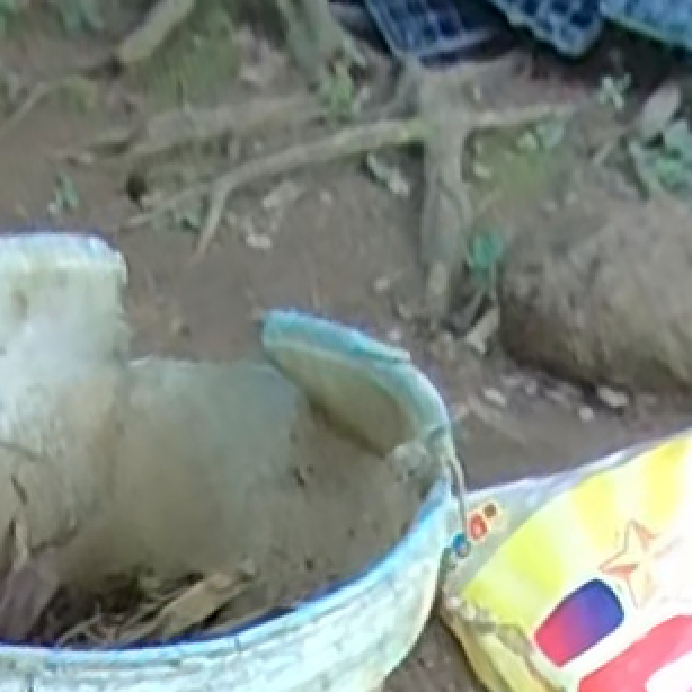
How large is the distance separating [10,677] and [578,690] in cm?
48.6

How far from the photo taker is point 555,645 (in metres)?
0.821

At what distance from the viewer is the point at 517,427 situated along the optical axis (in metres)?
1.144

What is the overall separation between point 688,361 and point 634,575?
13.92 inches

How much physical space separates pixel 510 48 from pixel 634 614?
42.08 inches

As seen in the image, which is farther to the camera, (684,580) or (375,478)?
(684,580)

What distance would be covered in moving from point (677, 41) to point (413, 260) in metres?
0.443

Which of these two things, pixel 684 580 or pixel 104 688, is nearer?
pixel 104 688

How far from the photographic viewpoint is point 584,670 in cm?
81.1

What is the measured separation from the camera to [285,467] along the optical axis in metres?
0.695

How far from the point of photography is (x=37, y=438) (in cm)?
68.7

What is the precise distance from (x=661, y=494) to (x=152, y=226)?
0.654 metres

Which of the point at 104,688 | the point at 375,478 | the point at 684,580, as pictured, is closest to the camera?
the point at 104,688

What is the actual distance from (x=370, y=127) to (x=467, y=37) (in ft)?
0.882

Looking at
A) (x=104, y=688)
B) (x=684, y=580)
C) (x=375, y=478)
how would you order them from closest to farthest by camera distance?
(x=104, y=688)
(x=375, y=478)
(x=684, y=580)

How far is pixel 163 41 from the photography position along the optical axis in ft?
5.253

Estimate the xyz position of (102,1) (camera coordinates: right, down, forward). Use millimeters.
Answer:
(-308, -430, 1706)

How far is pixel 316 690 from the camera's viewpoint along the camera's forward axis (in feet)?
1.471

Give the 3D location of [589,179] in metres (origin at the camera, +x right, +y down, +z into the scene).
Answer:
(0.267, -0.181, 1.550)

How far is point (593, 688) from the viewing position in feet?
2.638

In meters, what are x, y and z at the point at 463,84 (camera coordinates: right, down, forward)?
(0.130, -0.295, 1.588)

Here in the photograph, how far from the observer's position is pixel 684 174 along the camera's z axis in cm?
154.3
